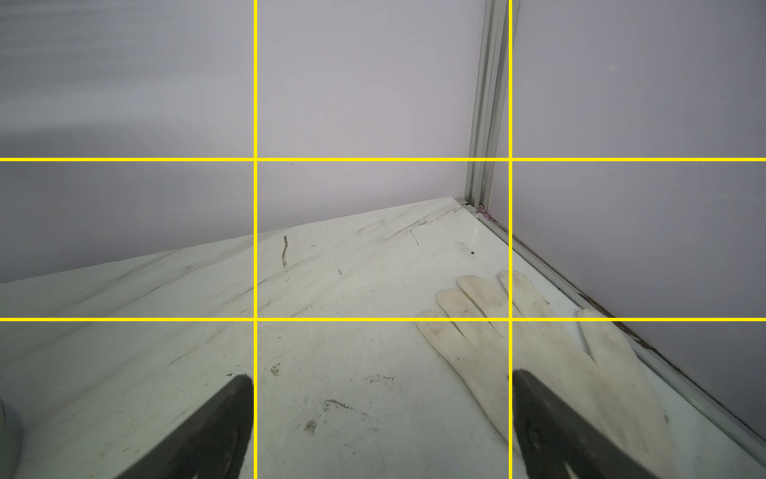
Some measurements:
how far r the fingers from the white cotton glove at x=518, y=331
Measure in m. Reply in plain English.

The distance from the fingertips to the white cotton glove at x=518, y=331 is 0.188 m.

